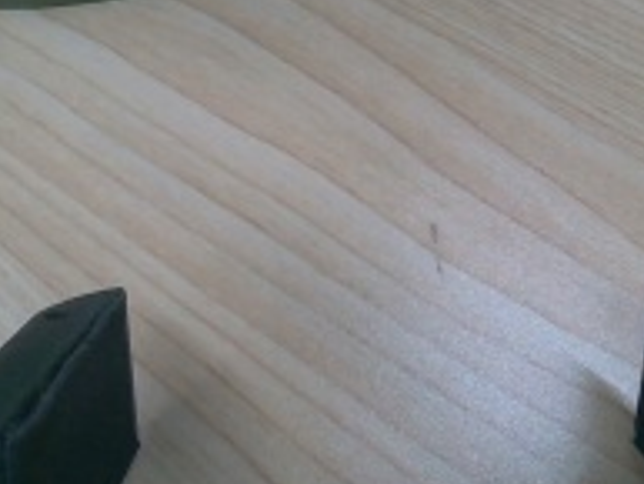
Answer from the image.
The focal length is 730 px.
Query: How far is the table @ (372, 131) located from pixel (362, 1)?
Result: 1.4 in
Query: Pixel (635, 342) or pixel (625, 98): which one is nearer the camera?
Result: Pixel (635, 342)
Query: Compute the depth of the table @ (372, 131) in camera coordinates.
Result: 5.2 in
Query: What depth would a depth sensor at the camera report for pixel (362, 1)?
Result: 5.9 in
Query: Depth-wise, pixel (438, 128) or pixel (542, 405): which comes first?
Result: Pixel (542, 405)
